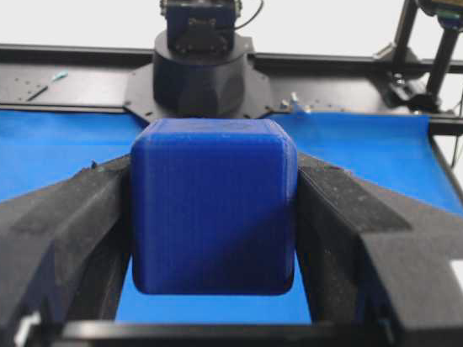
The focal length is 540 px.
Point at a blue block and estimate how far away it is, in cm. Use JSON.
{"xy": [211, 205], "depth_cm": 13.6}
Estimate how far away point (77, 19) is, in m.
1.000
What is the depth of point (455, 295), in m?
0.085
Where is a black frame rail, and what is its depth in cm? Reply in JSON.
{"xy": [47, 55], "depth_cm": 85.8}
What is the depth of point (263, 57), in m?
0.864
